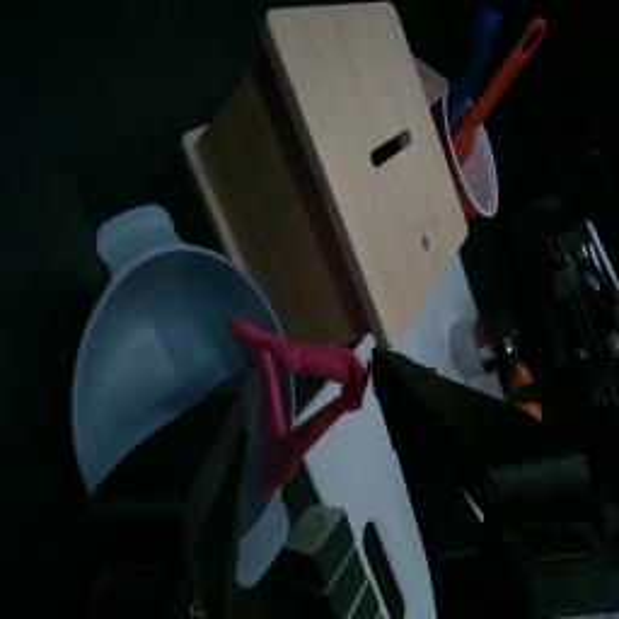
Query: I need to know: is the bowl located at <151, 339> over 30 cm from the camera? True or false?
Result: False.
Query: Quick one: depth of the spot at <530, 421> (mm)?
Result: 85 mm.
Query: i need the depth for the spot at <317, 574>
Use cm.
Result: 23.5 cm.
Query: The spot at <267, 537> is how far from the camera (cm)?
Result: 19.6 cm.
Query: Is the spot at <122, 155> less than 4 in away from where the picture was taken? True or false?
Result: False.
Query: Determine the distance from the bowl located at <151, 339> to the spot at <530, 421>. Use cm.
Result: 19.6 cm.
